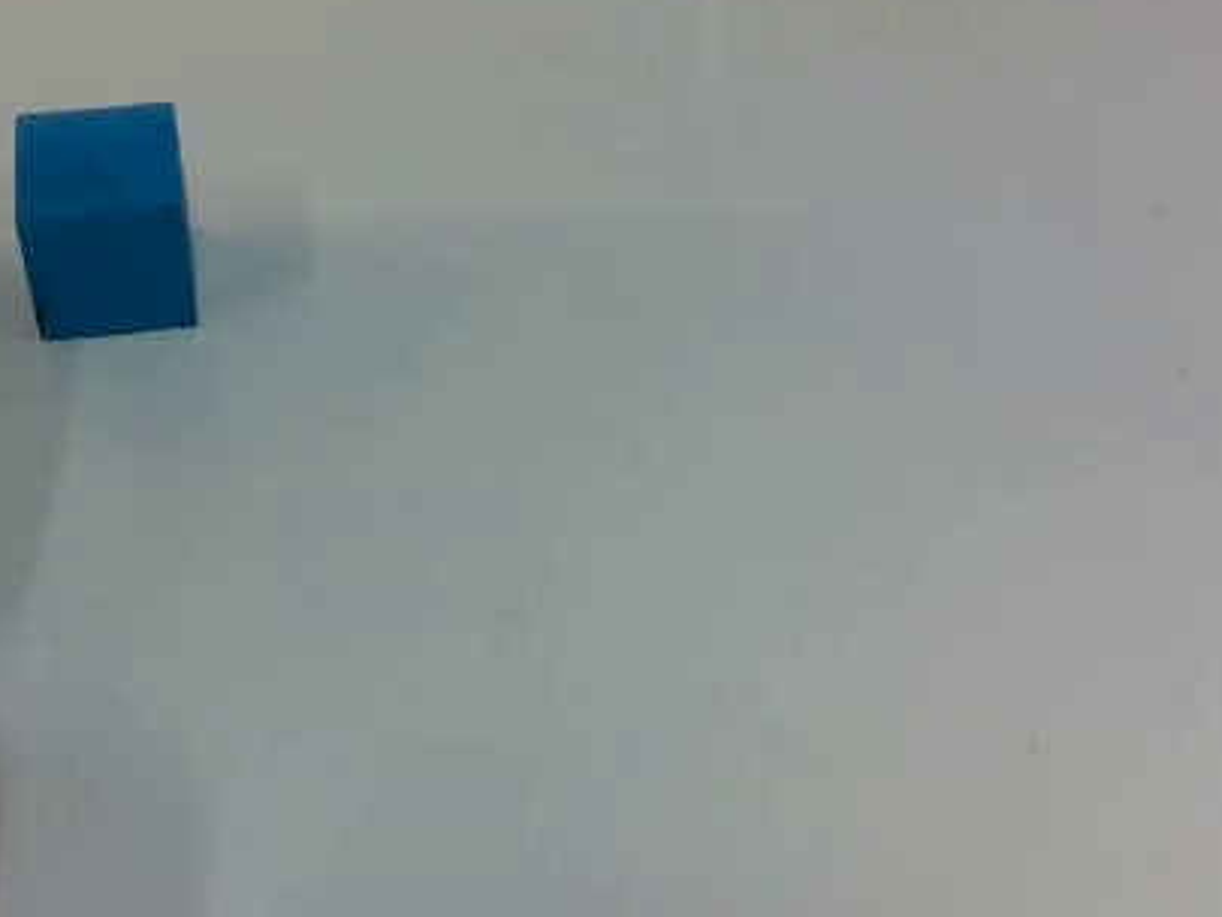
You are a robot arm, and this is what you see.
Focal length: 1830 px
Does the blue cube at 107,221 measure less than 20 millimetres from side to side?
no
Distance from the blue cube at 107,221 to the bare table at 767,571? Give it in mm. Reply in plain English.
My estimate is 215 millimetres.
